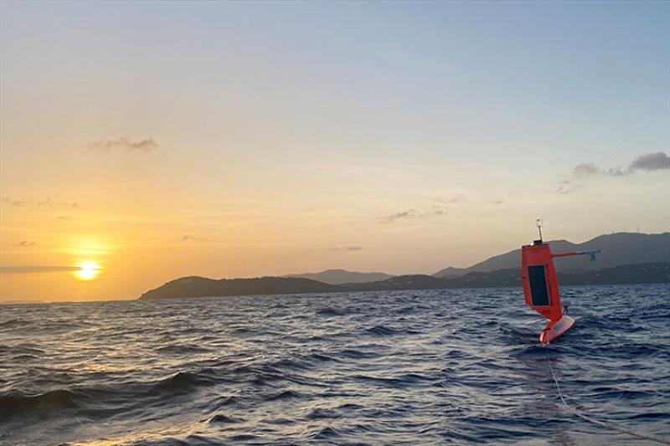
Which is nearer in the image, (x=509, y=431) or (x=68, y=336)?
(x=509, y=431)

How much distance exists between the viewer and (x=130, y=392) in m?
16.8

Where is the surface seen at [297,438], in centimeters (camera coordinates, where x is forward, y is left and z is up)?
(1141, 75, -437)

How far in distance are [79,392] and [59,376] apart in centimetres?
353

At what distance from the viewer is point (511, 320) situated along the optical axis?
4144 centimetres

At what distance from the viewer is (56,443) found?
11.7m

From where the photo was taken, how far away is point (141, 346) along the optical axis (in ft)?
98.1

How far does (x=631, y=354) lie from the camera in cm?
2273

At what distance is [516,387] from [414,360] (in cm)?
628

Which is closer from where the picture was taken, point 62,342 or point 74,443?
point 74,443

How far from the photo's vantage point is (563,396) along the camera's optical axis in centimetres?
1510

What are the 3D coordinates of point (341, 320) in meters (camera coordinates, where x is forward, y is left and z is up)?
(48.53, -0.54, -8.35)

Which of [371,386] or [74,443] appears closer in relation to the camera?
[74,443]

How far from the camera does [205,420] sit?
43.5 feet

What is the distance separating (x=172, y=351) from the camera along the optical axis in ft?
88.4

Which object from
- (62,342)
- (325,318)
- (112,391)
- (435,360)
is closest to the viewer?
(112,391)

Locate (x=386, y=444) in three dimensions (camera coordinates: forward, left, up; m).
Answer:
(10.87, -0.99, -4.27)

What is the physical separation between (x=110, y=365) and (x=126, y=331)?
20.5m

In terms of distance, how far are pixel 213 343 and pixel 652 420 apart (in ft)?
73.2

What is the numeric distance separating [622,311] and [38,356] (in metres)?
44.9

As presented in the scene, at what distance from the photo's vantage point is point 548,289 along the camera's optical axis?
28.6 metres

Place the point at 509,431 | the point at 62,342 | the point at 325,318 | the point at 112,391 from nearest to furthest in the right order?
the point at 509,431 < the point at 112,391 < the point at 62,342 < the point at 325,318

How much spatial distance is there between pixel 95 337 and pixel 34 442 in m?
26.7
